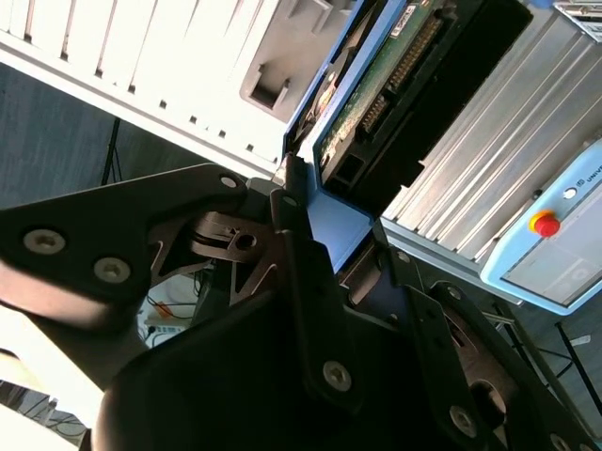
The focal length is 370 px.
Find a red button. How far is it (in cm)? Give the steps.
Position in the image: (546, 225)
Opposite edges: (538, 233), (554, 218)
Span in the image = √((554 − 538)² + (233 − 218)²) = 22 px
Physical span ≈ 2.9 cm
Distance = focal length × physical span / span in the image = 370 × 2.9 / 22 = 48.8 cm
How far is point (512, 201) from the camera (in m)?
0.542
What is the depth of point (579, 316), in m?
1.813
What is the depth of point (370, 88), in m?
0.129
